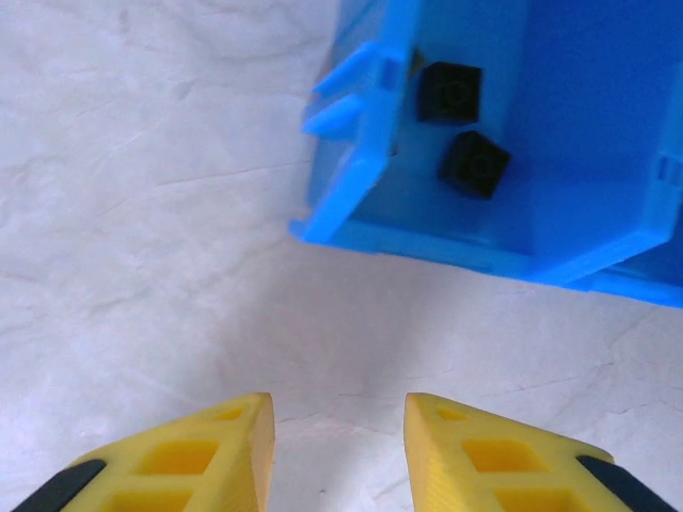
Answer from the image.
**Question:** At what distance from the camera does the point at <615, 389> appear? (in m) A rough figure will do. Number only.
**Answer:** 0.37

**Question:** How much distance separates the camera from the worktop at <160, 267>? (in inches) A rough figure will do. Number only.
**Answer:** 9

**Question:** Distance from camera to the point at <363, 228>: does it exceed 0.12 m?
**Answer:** yes

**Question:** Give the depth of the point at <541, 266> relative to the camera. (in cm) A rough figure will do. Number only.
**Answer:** 24

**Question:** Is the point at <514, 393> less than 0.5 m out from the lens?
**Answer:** yes

